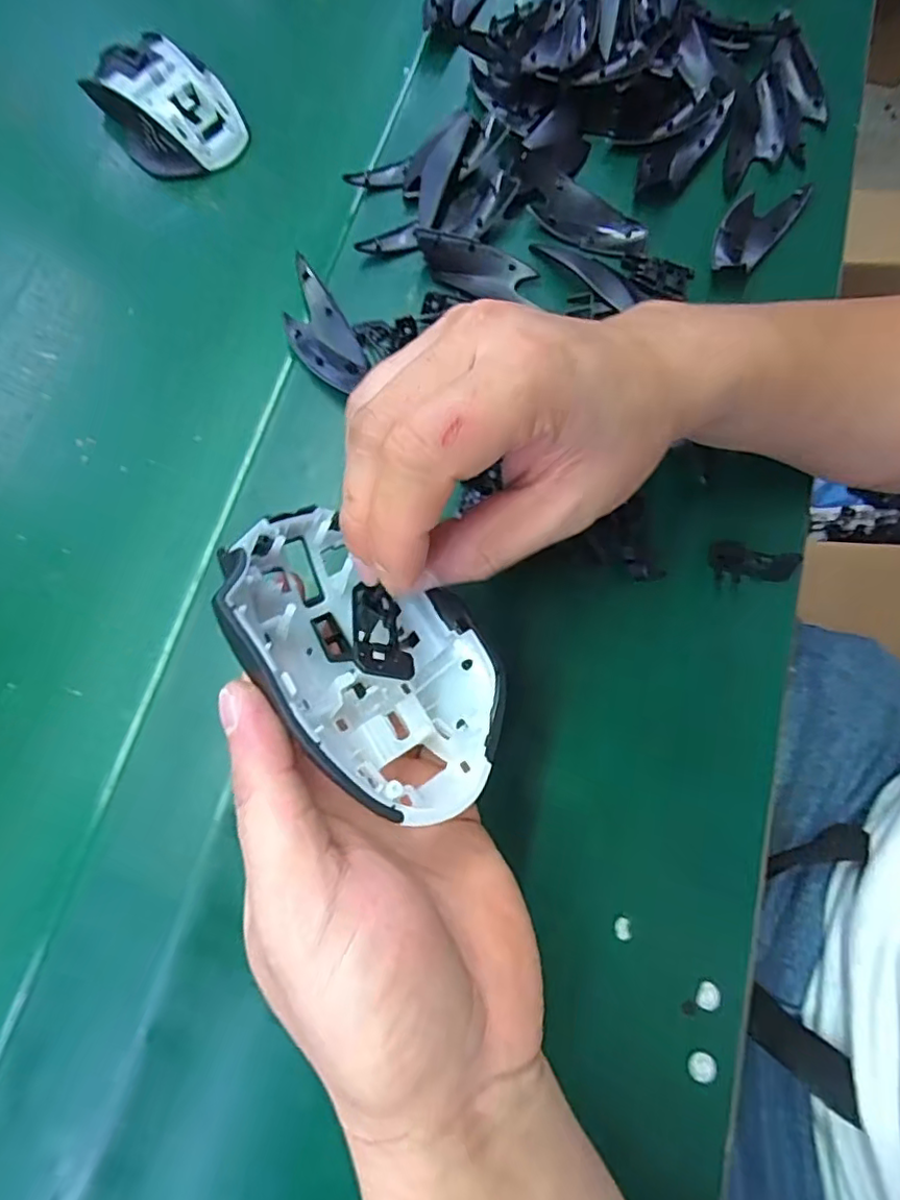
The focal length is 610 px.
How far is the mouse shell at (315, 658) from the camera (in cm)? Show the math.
Edges: (257, 522), (477, 802)
Physical span ≈ 12.5 cm
Apparent span = √((477 - 257)² + (802 - 522)²) = 356 px
Depth = focal length × physical span / apparent span = 610 × 12.5 / 356 = 21.4 cm
